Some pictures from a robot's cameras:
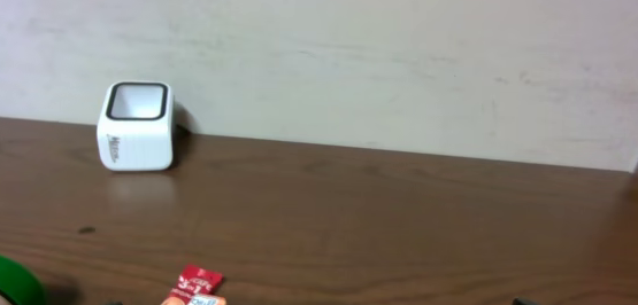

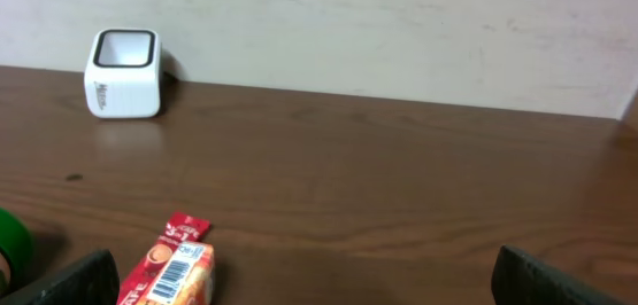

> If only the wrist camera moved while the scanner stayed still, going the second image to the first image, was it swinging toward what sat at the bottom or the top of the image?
The top
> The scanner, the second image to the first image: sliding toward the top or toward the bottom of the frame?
Toward the bottom
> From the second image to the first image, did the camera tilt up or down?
Up
